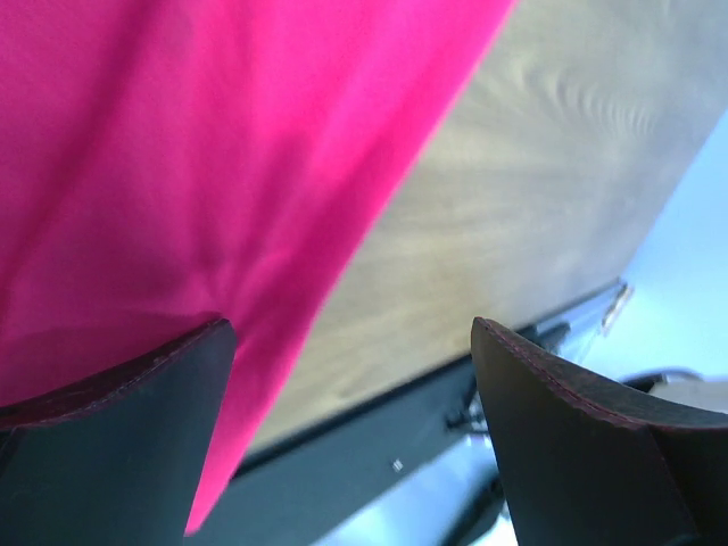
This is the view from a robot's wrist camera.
If I drew a straight line from the spot at (572, 259) to the spot at (348, 297), how long would it be, in centimetres? Just the number. Answer: 28.9
Which is the far one, the spot at (10, 416) or the spot at (348, 297)? Answer: spot at (348, 297)
Identify whichever of the spot at (572, 259) and the spot at (255, 421) lies farther from the camera. Answer: spot at (572, 259)
